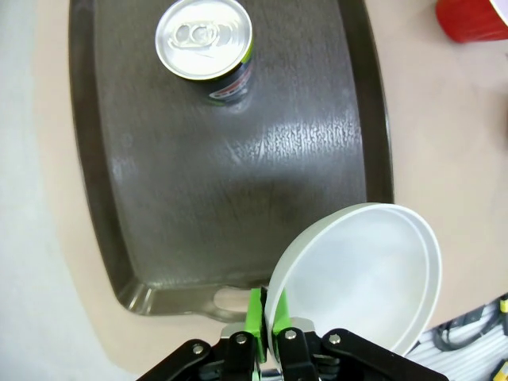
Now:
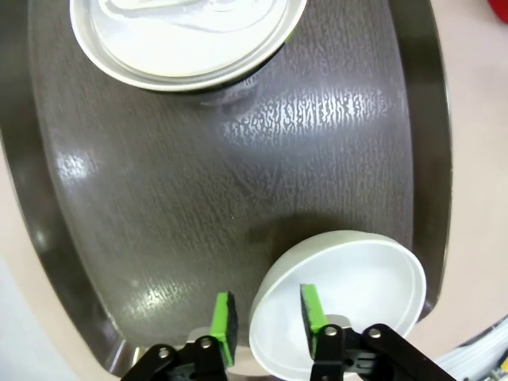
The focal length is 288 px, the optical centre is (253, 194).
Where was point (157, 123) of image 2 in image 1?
[183, 114]
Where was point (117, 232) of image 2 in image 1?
[148, 188]
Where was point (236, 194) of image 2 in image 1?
[233, 164]
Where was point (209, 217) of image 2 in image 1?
[214, 180]
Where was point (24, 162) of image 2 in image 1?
[86, 133]
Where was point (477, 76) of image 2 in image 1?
[424, 85]
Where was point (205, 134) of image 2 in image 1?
[215, 123]
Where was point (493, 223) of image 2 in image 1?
[449, 207]
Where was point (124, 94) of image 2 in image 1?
[163, 94]
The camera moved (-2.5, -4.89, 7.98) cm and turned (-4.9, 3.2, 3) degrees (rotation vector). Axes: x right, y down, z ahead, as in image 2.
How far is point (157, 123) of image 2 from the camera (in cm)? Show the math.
Match in image 1: (183, 114)
Lens distortion: too large to triangulate
Depth by eye ≈ 16.5 cm
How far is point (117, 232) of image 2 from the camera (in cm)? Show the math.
Match in image 1: (148, 188)
Lens distortion: too large to triangulate
Depth by eye ≈ 18.3 cm
